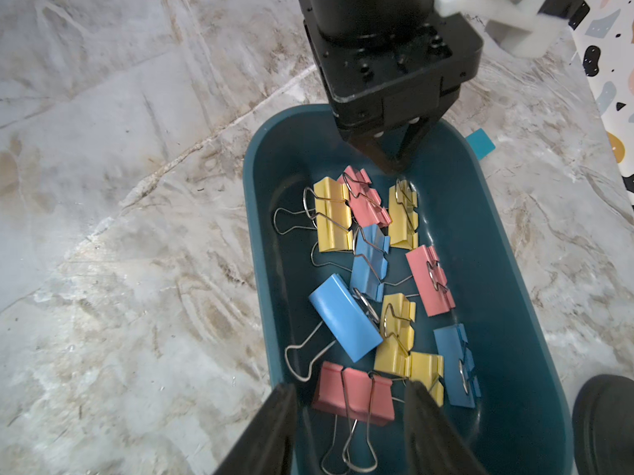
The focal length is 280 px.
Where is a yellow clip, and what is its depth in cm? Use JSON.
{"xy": [335, 239], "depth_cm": 20.7}
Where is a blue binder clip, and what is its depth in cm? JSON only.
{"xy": [369, 271], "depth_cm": 20.9}
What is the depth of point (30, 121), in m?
0.191
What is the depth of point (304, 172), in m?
0.228
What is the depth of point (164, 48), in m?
0.236
